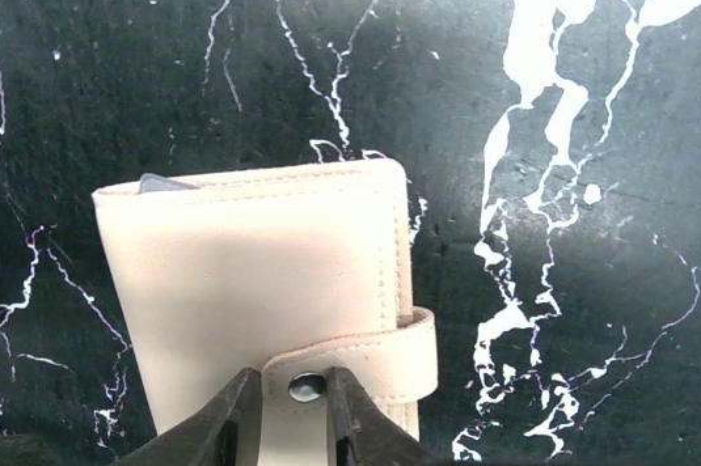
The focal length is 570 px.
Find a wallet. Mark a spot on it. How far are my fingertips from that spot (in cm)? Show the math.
Where the fingertips would meet: pixel (290, 382), depth: about 14.9 cm
Wallet: pixel (260, 266), depth: about 14.0 cm
Forward = object depth - fingertip depth = 14.0 - 14.9 = -0.9 cm
Right of the fingertips: about -0.7 cm
Down from the fingertips: about -3.0 cm
Straight-line distance = sqrt(forward^2 + right^2 + down^2) = sqrt((-0.9)^2 + (-0.7)^2 + (-3.0)^2) = 3.2 cm
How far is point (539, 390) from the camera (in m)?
0.164
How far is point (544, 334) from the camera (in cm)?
15.6
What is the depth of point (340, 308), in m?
0.146
